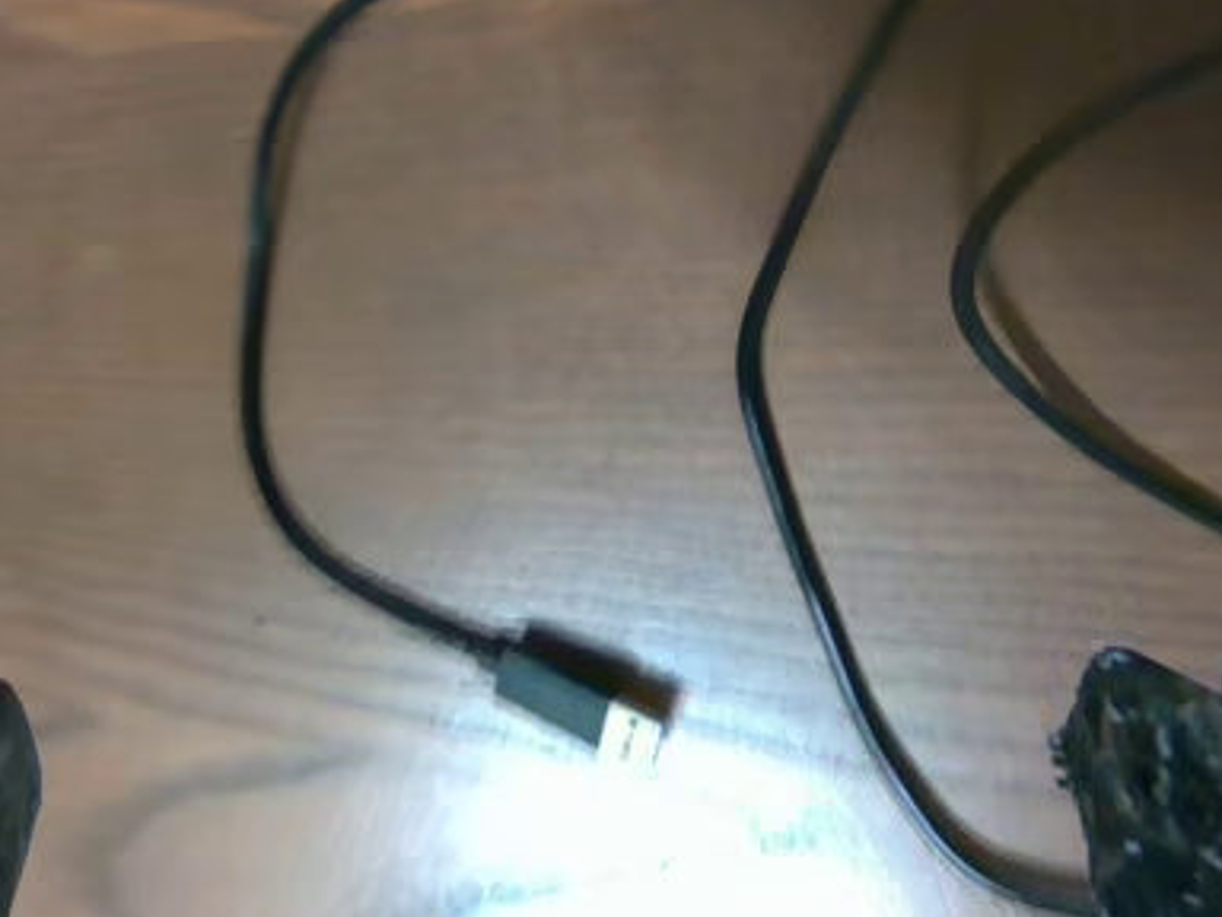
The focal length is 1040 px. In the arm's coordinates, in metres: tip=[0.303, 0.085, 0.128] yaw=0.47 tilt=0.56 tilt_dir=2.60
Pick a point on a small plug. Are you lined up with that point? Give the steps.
Small plug: pixel (571, 682)
Spot straight below the gripper: (721, 590)
Gap right in the image ≈ -0.033 m
Gap up in the image ≈ -0.021 m
Image right, in the arm's axes = (cos(yaw), sin(yaw)) = (cos(0.47), sin(0.47)) = (0.892, 0.453)
Image up, in the arm's axes = (-sin(yaw), cos(yaw)) = (-0.453, 0.892)
Move = gap right · image right + gap up · image up = -0.033 · (0.892, 0.453) + (-0.021) · (-0.453, 0.892) = (-0.020, -0.034) m
Target = tip + move = (0.303, 0.085) + (-0.020, -0.034) = (0.283, 0.051) m
Length of the move = √((-0.020)² + (-0.034)²) = 0.039 m
Lined up (within 0.02 m)? 0.039 ≥ 0.02, so no
